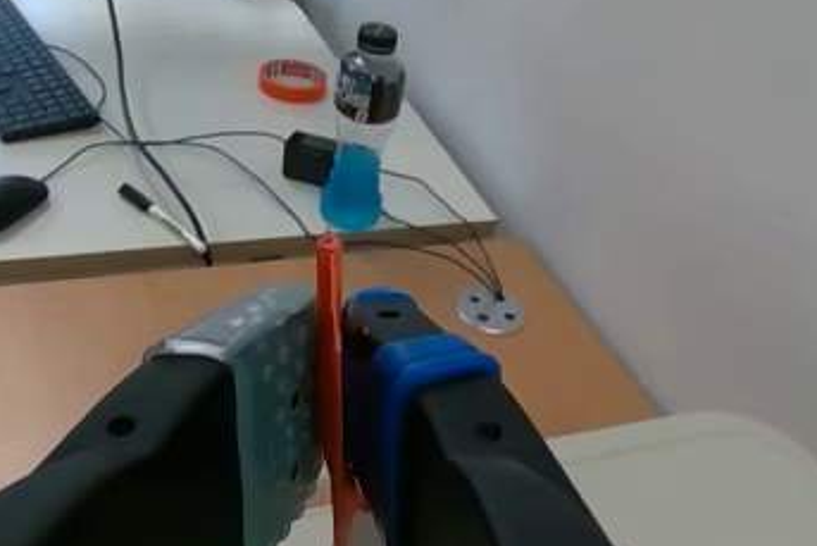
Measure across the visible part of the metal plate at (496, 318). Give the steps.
True size ≈ 7.2 cm
Edge pixels: (457, 304), (525, 318)
Size in pixels = sqrt((525 - 457)^2 + (318 - 304)^2) = 69 px
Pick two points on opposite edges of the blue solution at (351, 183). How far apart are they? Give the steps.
True size ≈ 9.2 cm
Edge pixels: (351, 146), (351, 230)
Size in pixels = 230 - 146 = 84 px
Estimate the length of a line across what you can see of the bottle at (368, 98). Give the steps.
True size ≈ 22.7 cm
Edge pixels: (352, 231), (378, 25)
Size in pixels = sqrt((378 - 352)^2 + (231 - 25)^2) = 208 px
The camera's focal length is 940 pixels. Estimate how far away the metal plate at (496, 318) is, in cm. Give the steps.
Distance from the camera = focal length * true size / size in pixels = 940 * 7.2 / 69 = 98.1 cm
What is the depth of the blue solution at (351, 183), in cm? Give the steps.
Distance from the camera = focal length * true size / size in pixels = 940 * 9.2 / 84 = 103.0 cm
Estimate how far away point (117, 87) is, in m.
1.173
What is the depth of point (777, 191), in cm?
73.2
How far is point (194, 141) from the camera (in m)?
1.105
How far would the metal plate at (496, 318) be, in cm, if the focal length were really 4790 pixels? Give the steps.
Distance from the camera = focal length * true size / size in pixels = 4790 * 7.2 / 69 = 499.8 cm
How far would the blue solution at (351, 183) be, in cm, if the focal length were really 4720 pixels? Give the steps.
Distance from the camera = focal length * true size / size in pixels = 4720 * 9.2 / 84 = 517.0 cm
